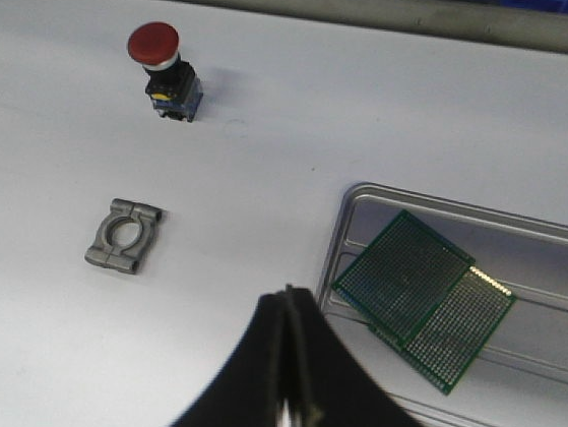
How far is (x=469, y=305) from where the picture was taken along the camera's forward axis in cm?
32.8

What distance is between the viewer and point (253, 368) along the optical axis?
0.08 m

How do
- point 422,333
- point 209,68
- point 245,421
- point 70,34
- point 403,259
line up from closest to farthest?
point 245,421
point 422,333
point 403,259
point 209,68
point 70,34

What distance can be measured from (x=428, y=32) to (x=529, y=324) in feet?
0.84

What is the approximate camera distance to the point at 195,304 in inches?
13.73

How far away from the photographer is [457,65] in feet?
1.36

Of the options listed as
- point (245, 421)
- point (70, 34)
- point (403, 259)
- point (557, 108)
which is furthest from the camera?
point (70, 34)

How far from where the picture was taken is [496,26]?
0.40 meters

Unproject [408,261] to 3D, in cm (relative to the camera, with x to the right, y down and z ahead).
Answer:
(8.6, 3.3, 34.5)

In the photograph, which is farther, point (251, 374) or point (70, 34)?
point (70, 34)

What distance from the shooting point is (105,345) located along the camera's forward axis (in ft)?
1.12

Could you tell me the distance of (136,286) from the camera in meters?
0.36

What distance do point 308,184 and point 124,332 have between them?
16.8 centimetres

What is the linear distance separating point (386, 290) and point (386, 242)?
0.114 ft

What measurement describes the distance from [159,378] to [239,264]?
9.0 cm

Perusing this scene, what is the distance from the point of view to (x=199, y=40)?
1.509 ft

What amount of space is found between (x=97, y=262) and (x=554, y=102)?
36.8 cm

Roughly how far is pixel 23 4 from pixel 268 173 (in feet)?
1.10

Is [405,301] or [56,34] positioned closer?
[405,301]

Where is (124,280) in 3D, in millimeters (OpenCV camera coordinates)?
(-115, 48, 362)

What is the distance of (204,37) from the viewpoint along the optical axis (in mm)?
461

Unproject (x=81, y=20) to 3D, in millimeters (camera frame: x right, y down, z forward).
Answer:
(-199, -190, 488)

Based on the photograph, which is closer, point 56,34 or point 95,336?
point 95,336
